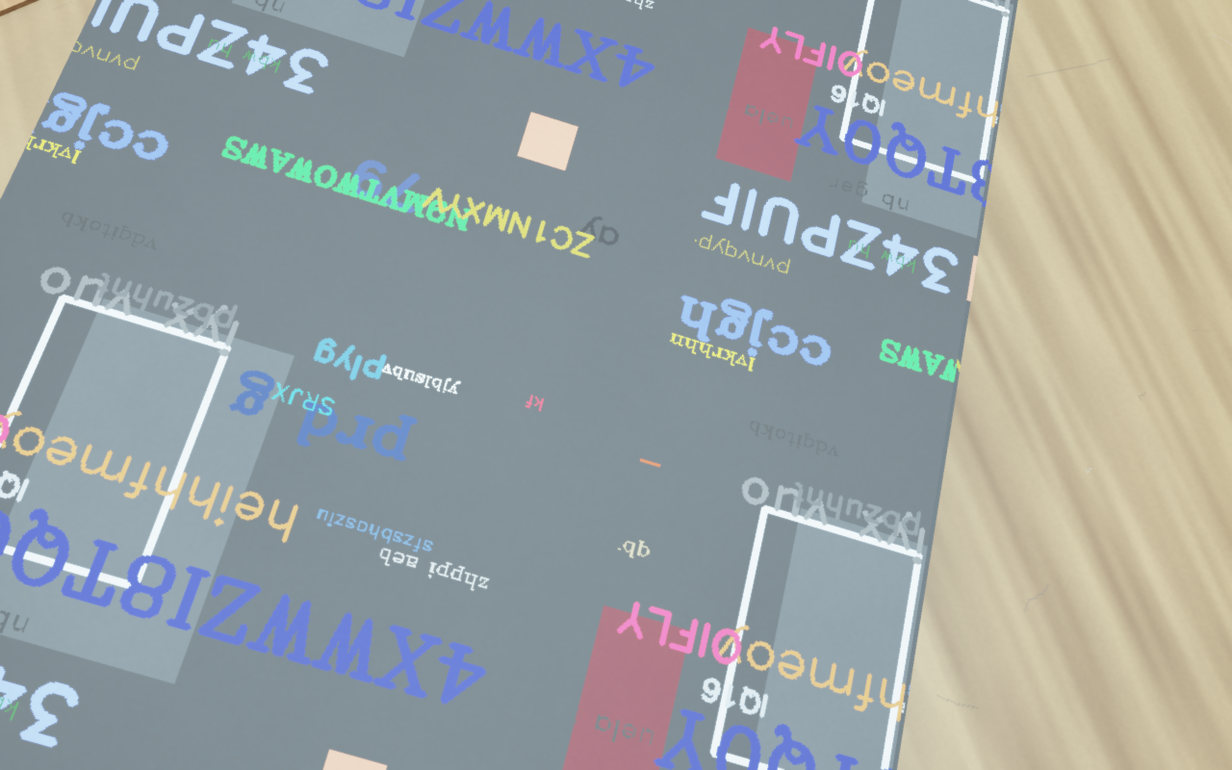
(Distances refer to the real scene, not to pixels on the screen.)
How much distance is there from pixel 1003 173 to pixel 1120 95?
0.111 ft

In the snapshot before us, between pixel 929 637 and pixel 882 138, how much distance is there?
8.3cm

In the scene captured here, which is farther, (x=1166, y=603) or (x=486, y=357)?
(x=1166, y=603)

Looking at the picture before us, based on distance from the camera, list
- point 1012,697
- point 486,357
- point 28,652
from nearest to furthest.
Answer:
point 28,652 → point 486,357 → point 1012,697

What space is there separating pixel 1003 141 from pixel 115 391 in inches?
6.74

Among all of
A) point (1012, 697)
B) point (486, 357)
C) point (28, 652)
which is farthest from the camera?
point (1012, 697)

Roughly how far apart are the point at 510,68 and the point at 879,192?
2.50 inches

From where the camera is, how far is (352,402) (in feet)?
0.787

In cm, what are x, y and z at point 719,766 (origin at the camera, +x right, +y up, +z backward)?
(1.4, -5.2, -22.8)

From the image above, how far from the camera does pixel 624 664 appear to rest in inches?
9.12

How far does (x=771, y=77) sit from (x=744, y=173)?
0.066 feet

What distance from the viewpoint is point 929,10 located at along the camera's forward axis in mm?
291

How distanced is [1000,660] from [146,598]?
0.135 m

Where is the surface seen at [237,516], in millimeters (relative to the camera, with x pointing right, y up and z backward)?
(-52, -18, -230)

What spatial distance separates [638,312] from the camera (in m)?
0.255

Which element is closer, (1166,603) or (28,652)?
(28,652)

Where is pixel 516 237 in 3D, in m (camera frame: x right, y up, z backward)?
(-0.015, 0.023, -0.256)

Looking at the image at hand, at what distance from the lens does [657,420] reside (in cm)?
24.8

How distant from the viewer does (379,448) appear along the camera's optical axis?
0.780 ft

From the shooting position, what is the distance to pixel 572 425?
0.245 m

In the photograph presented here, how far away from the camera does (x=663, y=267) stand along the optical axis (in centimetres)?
25.9

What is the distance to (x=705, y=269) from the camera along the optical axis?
10.26 inches

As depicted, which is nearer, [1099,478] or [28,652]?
[28,652]
